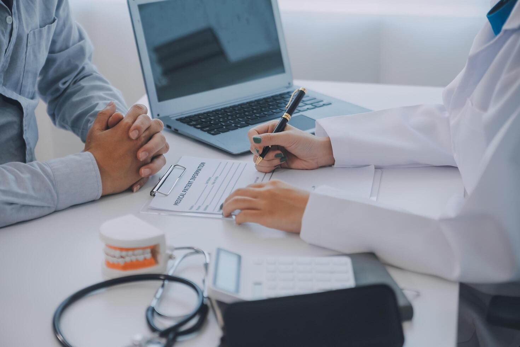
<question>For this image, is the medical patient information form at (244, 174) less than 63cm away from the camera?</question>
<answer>No.</answer>
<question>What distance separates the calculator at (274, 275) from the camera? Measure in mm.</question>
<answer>739</answer>
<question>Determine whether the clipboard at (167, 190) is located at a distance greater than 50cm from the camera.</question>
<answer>Yes.</answer>
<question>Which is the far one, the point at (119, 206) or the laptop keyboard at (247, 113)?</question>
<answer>laptop keyboard at (247, 113)</answer>
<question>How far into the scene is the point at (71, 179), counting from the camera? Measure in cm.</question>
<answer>90</answer>
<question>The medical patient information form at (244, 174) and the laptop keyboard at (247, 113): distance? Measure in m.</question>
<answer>0.21</answer>
